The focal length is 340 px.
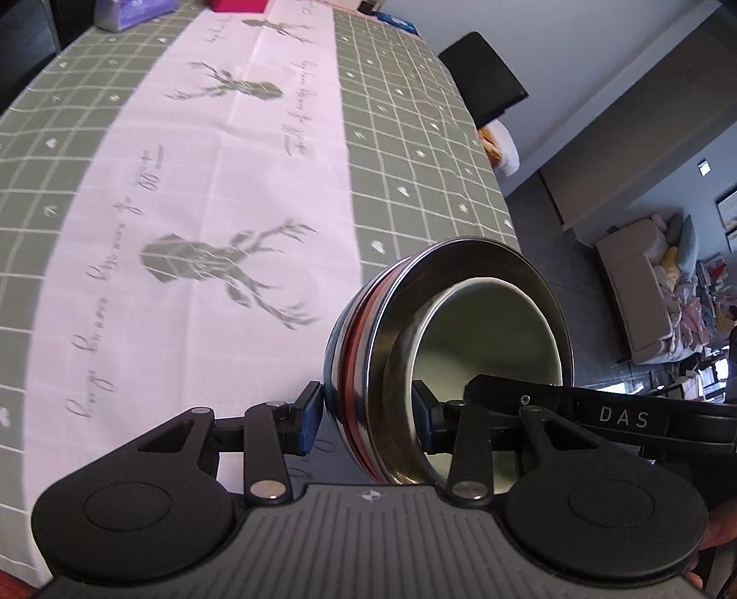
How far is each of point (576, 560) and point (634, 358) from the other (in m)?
2.58

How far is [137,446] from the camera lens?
66 mm

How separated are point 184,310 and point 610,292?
2696 mm

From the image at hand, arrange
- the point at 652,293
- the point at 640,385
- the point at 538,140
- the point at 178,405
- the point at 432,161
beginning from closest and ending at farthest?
the point at 178,405 < the point at 432,161 < the point at 538,140 < the point at 652,293 < the point at 640,385

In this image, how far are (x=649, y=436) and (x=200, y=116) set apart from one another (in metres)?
0.47

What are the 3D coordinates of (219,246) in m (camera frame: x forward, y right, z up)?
(0.274, -0.129, 0.053)

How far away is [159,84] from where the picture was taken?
1.032ft

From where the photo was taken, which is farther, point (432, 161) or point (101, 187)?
point (432, 161)

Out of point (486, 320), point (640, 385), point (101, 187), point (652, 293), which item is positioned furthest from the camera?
point (640, 385)

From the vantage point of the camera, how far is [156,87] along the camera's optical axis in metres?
0.31

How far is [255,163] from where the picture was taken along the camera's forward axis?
329 mm

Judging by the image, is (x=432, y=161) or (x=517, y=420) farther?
(x=432, y=161)

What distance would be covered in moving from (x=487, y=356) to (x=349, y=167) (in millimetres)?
305

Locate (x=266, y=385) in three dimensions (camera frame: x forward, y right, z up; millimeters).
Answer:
(247, -78, -58)

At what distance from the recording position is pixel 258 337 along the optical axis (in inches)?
10.20

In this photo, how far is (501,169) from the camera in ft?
3.48

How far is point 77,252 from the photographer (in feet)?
0.69

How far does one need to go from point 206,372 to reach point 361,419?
16.8 centimetres

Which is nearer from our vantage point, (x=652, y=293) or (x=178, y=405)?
(x=178, y=405)

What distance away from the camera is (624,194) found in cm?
178.7

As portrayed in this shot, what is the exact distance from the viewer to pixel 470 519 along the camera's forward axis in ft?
0.17

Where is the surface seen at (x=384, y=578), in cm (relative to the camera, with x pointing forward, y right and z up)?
(3.9, 0.2, -4.0)

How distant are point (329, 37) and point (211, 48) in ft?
0.91
